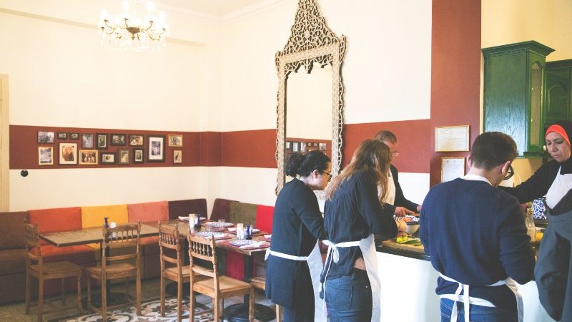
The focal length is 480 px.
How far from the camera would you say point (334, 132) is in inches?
236

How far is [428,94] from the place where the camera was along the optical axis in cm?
504

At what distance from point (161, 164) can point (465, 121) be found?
4732 millimetres

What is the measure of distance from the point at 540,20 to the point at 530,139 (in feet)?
6.78

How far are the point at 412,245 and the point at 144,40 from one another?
13.5ft

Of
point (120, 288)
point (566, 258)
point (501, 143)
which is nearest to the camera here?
point (566, 258)

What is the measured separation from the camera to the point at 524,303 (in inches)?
114

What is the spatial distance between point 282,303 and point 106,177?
4661 millimetres

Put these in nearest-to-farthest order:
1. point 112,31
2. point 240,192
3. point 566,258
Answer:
point 566,258
point 112,31
point 240,192

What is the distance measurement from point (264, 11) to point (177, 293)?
419 centimetres

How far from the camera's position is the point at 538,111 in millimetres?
4805

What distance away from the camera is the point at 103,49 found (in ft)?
22.7

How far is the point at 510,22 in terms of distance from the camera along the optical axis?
5.13 metres

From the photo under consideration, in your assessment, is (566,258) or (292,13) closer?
(566,258)

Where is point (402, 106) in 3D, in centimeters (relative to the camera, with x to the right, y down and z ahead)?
(130, -60, 531)

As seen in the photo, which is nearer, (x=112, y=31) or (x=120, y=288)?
(x=112, y=31)

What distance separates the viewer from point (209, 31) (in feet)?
25.8

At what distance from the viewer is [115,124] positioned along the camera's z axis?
7.07m

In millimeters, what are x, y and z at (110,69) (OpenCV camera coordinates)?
(-2572, -1336, 7004)

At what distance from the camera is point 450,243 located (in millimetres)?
2244

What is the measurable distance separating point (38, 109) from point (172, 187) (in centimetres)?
228

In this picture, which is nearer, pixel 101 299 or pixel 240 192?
pixel 101 299

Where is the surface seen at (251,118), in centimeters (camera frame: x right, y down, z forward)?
(-54, -67, 747)
